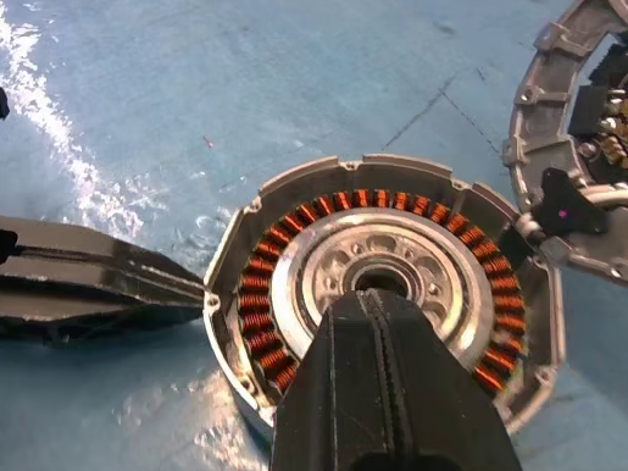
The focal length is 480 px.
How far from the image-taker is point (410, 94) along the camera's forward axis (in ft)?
0.762

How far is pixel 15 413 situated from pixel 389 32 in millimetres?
242

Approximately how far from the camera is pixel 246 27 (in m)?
0.265

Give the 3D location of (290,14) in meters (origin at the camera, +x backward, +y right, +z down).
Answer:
(-0.273, -0.013, -0.124)

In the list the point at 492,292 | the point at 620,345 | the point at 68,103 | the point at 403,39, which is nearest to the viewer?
the point at 492,292

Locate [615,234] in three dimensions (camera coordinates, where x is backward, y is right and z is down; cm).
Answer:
(-11.8, 7.4, 0.0)

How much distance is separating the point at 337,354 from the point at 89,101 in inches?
7.99

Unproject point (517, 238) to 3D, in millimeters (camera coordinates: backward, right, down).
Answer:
(-133, 56, 1)

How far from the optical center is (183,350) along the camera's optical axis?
150 millimetres

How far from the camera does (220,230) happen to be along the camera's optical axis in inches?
7.15

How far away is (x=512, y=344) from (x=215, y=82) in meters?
0.183

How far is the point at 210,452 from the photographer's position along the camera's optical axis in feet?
0.440

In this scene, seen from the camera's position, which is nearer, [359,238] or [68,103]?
[359,238]

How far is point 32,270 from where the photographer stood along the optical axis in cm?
13.2

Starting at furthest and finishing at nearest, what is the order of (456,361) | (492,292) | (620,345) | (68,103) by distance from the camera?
(68,103) > (620,345) > (492,292) > (456,361)

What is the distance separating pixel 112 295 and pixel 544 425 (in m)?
0.128

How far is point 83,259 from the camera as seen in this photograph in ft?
0.455

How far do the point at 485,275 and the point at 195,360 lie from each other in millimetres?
90

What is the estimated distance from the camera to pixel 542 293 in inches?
4.91

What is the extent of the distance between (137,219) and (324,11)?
16.8 centimetres

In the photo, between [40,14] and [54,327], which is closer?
[54,327]

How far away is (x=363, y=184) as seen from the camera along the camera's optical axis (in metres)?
0.150
